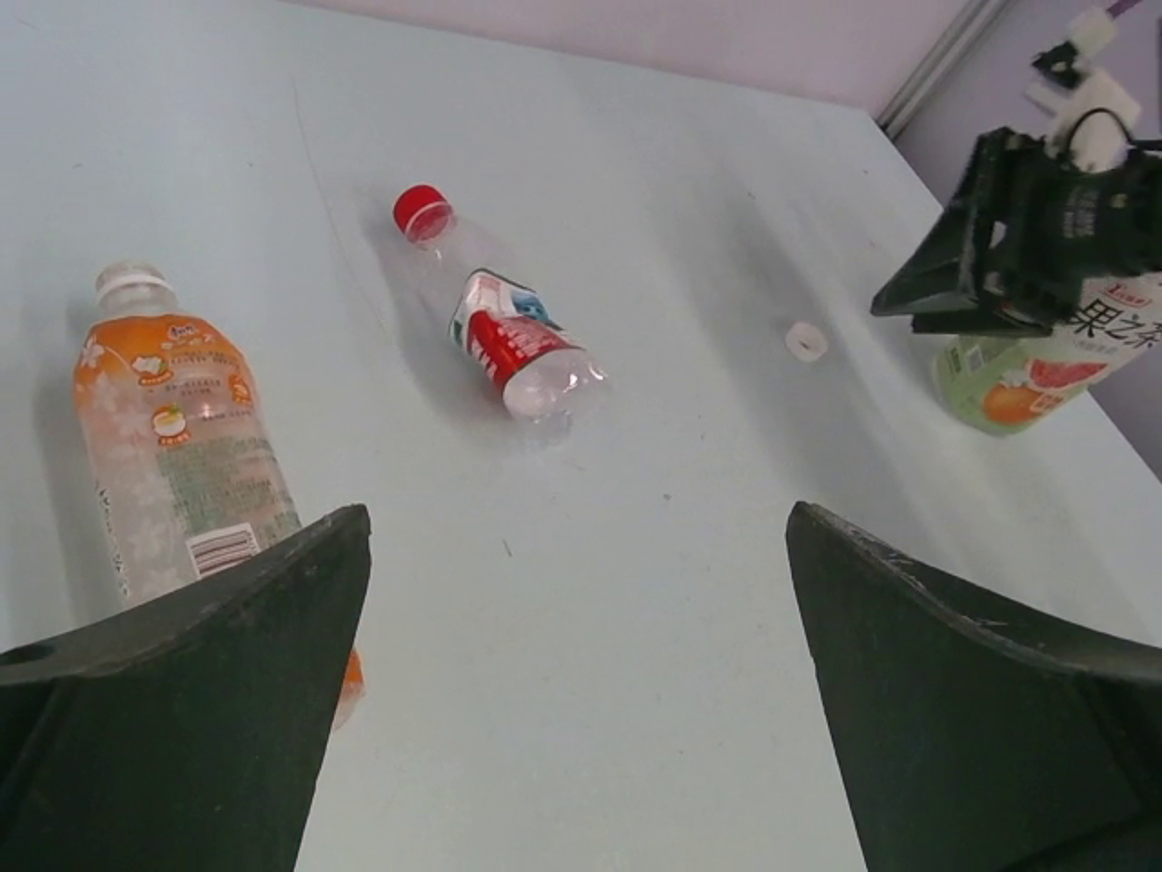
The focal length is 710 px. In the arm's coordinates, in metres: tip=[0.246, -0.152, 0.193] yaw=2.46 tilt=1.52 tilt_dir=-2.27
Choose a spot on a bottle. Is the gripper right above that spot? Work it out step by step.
Bottle: at (547, 376)
Going straight down, the gripper lands at: (415, 741)
Offset right in the image ≈ 0.036 m
Offset up in the image ≈ 0.172 m
Image right, in the arm's axes = (cos(yaw), sin(yaw)) = (cos(2.46), sin(2.46)) = (-0.777, 0.630)
Image up, in the arm's axes = (-sin(yaw), cos(yaw)) = (-0.630, -0.777)
Move = offset right × image right + offset up × image up = 0.036 × (-0.777, 0.630) + 0.172 × (-0.630, -0.777) = (-0.136, -0.111) m
Target = tip + move = (0.246, -0.152) + (-0.136, -0.111) = (0.110, -0.263) m
Distance to move = √((-0.136)² + (-0.111)²) = 0.176 m
Lined up (within 0.02 m)? 0.176 ≥ 0.02, so no
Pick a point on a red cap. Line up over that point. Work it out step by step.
Red cap: at (418, 200)
Going straight down, the gripper lands at: (415, 741)
Offset right in the image ≈ -0.046 m
Offset up in the image ≈ 0.284 m
Image right, in the arm's axes = (cos(yaw), sin(yaw)) = (cos(2.46), sin(2.46)) = (-0.777, 0.630)
Image up, in the arm's axes = (-sin(yaw), cos(yaw)) = (-0.630, -0.777)
Move = offset right × image right + offset up × image up = -0.046 × (-0.777, 0.630) + 0.284 × (-0.630, -0.777) = (-0.143, -0.250) m
Target = tip + move = (0.246, -0.152) + (-0.143, -0.250) = (0.103, -0.402) m
Distance to move = √((-0.143)² + (-0.250)²) = 0.288 m
Lined up before moving (within 0.02 m)? 0.288 ≥ 0.02, so no
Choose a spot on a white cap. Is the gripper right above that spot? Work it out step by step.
White cap: at (122, 273)
Going straight down, the gripper lands at: (415, 741)
Offset right in the image ≈ -0.161 m
Offset up in the image ≈ 0.170 m
Image right, in the arm's axes = (cos(yaw), sin(yaw)) = (cos(2.46), sin(2.46)) = (-0.777, 0.630)
Image up, in the arm's axes = (-sin(yaw), cos(yaw)) = (-0.630, -0.777)
Move = offset right × image right + offset up × image up = -0.161 × (-0.777, 0.630) + 0.170 × (-0.630, -0.777) = (0.018, -0.234) m
Target = tip + move = (0.246, -0.152) + (0.018, -0.234) = (0.264, -0.386) m
Distance to move = √(0.018² + (-0.234)²) = 0.235 m
Lined up (within 0.02 m)? 0.235 ≥ 0.02, so no
